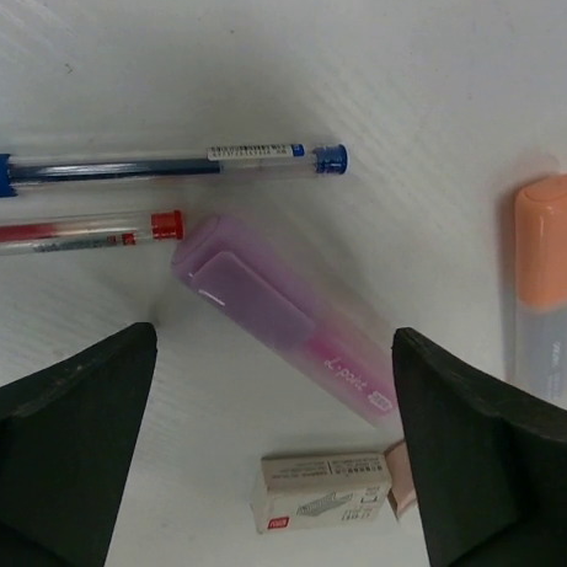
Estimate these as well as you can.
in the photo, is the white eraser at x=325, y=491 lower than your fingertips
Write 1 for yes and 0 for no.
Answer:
1
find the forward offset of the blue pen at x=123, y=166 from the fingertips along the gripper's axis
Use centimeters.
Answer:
1.5 cm
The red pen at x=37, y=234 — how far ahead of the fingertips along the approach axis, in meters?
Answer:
0.006 m
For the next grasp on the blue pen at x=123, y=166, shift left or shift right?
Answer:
left
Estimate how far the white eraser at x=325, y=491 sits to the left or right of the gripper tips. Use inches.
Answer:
right by 0.8 in
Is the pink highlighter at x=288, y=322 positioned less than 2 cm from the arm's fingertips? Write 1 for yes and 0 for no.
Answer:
1
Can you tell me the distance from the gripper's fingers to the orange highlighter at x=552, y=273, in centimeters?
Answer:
9.2 cm
